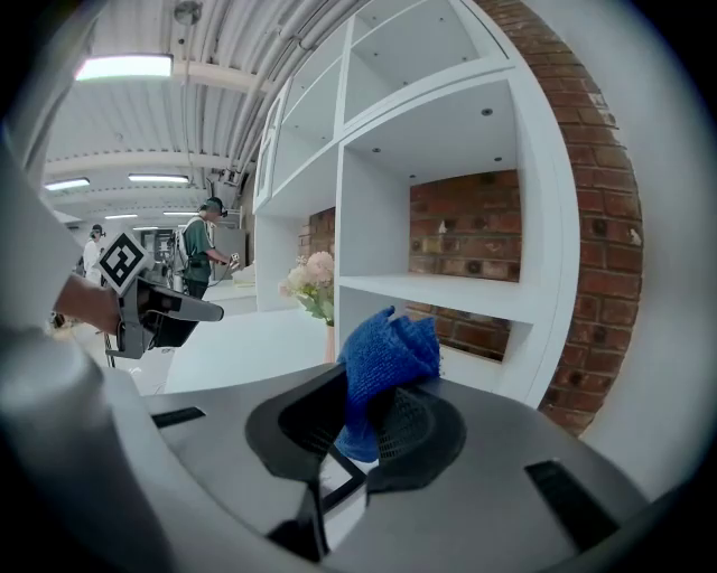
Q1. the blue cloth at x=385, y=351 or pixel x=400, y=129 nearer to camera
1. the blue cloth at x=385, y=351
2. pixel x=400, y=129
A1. 1. the blue cloth at x=385, y=351

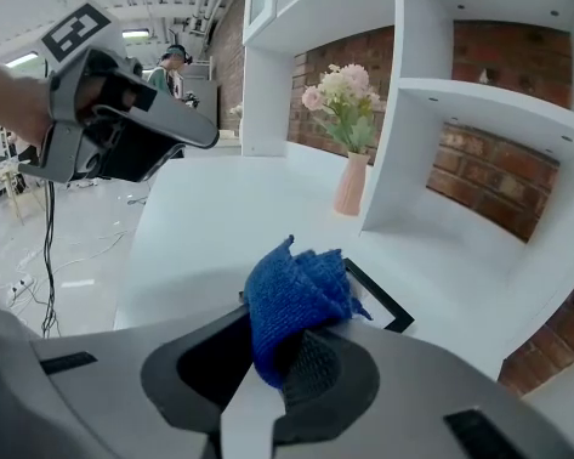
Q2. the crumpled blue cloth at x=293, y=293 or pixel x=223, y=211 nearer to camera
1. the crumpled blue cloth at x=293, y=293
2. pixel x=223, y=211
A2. 1. the crumpled blue cloth at x=293, y=293

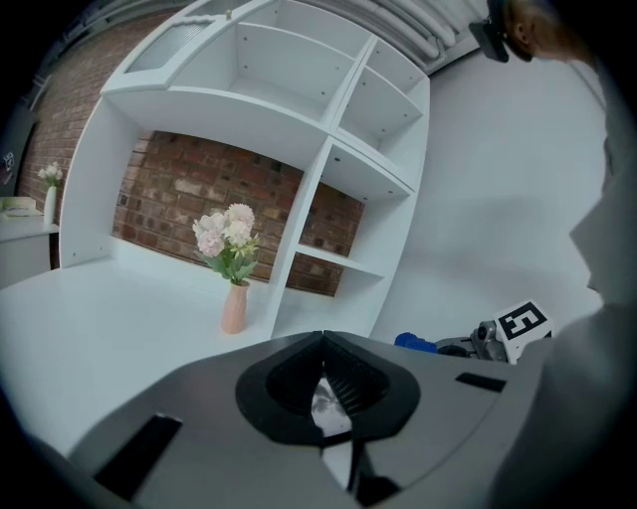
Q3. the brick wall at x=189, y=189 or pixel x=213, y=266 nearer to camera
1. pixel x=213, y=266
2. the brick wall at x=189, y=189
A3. 1. pixel x=213, y=266

